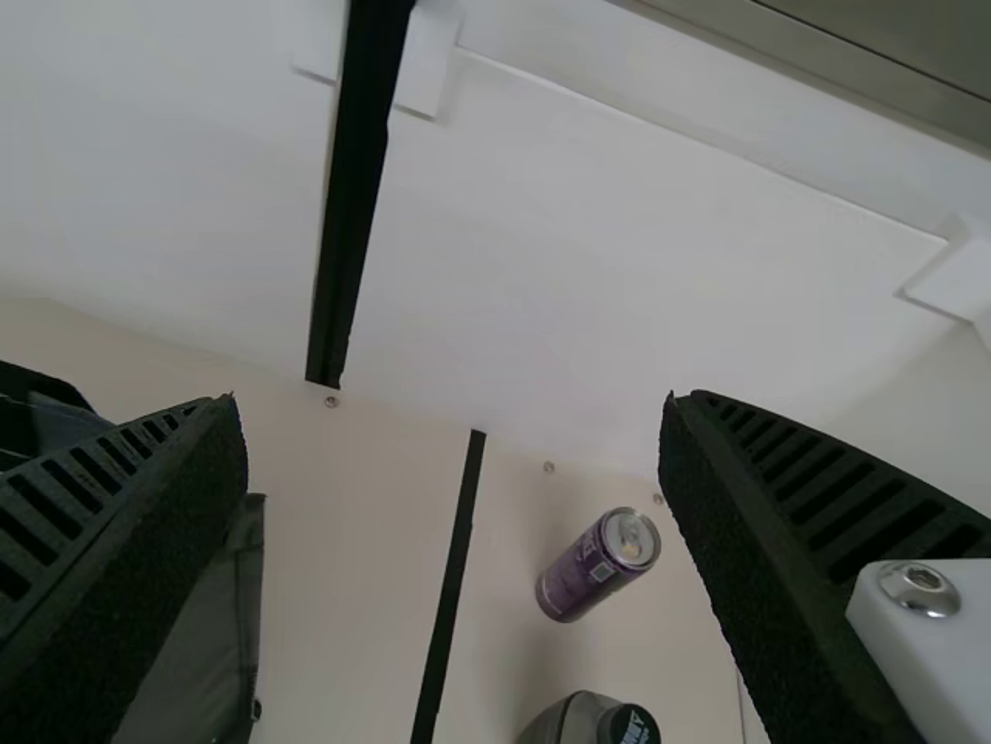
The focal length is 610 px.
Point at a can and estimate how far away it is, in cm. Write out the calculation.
Location: (617, 549)
Opposite edges: (575, 543), (618, 588)
Size in the image = sqrt((618 - 575)^2 + (588 - 543)^2) = 62 px
Physical size ≈ 5.1 cm
Distance = focal length * physical size / size in the image = 610 * 5.1 / 62 = 50.2 cm
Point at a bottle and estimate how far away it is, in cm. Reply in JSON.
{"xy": [586, 716], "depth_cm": 42.8}
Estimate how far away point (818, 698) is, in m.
0.061
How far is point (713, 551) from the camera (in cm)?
9.1
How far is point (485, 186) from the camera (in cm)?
46.1
